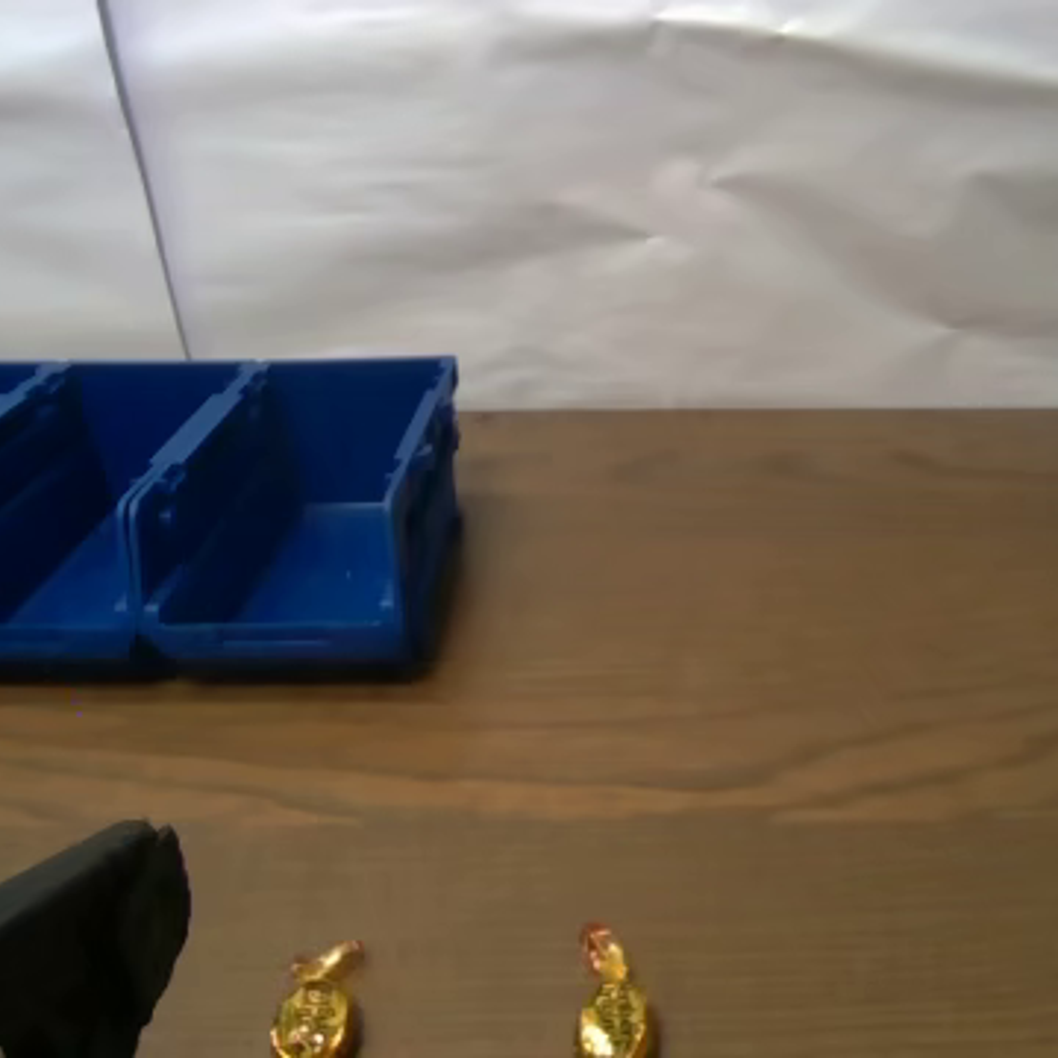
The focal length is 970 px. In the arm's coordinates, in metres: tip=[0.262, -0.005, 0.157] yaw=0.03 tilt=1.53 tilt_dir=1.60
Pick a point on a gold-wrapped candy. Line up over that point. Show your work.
Gold-wrapped candy: at (315, 1018)
Going straight down, the gripper lands: below the picture
Offset right in the picture ~ -0.089 m
Offset up in the picture ~ 0.081 m
Picture right, in the arm's axes = (cos(yaw), sin(yaw)) = (cos(0.03), sin(0.03)) = (1.000, 0.030)
Picture up, in the arm's axes = (-sin(yaw), cos(yaw)) = (-0.030, 1.000)
Move = offset right * picture right + offset up * picture up = -0.089 * (1.000, 0.030) + 0.081 * (-0.030, 1.000) = (-0.091, 0.078) m
Target = tip + move = (0.262, -0.005) + (-0.091, 0.078) = (0.171, 0.073) m
Length of the move = sqrt((-0.091)**2 + 0.078**2) = 0.120 m
Already lined up (within 0.02 m)? 0.120 >= 0.02, so no
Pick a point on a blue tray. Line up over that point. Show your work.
Blue tray: at (22, 515)
Going straight down, the gripper lands: below the picture
Offset right in the picture ~ -0.286 m
Offset up in the picture ~ 0.302 m
Picture right, in the arm's axes = (cos(yaw), sin(yaw)) = (cos(0.03), sin(0.03)) = (1.000, 0.030)
Picture up, in the arm's axes = (-sin(yaw), cos(yaw)) = (-0.030, 1.000)
Move = offset right * picture right + offset up * picture up = -0.286 * (1.000, 0.030) + 0.302 * (-0.030, 1.000) = (-0.295, 0.293) m
Target = tip + move = (0.262, -0.005) + (-0.295, 0.293) = (-0.033, 0.288) m
Length of the move = sqrt((-0.295)**2 + 0.293**2) = 0.416 m
Already lined up (within 0.02 m)? 0.416 >= 0.02, so no
